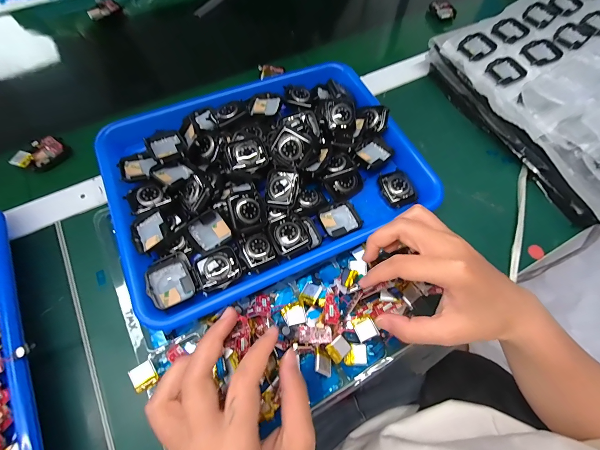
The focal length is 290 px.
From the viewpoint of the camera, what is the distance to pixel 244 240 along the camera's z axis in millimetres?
285

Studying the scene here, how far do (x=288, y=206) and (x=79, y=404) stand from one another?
0.267m

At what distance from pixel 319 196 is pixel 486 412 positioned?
0.283m

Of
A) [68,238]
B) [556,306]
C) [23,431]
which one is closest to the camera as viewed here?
[23,431]

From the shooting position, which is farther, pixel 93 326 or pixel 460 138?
pixel 460 138

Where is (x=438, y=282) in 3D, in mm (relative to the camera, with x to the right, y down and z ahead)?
(104, 43, 215)

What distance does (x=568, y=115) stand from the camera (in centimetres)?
31.6

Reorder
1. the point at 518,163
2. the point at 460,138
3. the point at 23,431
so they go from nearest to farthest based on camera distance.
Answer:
1. the point at 23,431
2. the point at 518,163
3. the point at 460,138

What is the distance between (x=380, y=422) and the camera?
1.200 ft

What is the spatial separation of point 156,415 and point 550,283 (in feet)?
2.403

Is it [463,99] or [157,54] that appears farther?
[157,54]

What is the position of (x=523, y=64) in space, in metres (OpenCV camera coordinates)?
(0.283, -0.203, 0.362)

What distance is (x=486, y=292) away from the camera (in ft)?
0.700

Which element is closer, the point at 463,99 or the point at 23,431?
the point at 23,431

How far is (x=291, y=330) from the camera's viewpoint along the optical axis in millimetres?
261

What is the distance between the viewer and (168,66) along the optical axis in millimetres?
1076

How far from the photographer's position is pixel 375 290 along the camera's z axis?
277mm

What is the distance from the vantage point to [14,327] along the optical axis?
0.249m

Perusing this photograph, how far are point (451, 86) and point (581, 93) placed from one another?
5.51 inches

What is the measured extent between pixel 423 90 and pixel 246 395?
0.458m

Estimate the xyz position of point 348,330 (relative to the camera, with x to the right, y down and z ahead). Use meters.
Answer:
(0.045, 0.098, 0.266)

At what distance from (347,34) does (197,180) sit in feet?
5.350

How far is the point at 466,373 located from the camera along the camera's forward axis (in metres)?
0.344
